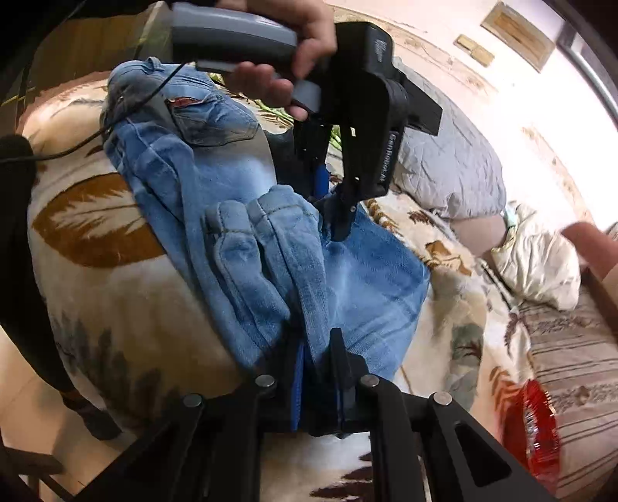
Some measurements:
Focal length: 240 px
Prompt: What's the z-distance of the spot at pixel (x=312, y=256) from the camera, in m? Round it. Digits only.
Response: 0.11

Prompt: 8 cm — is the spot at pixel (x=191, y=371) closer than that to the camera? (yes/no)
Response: no

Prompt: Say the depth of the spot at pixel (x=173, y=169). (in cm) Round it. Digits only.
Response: 12

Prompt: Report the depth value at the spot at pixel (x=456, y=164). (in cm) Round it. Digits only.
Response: 46

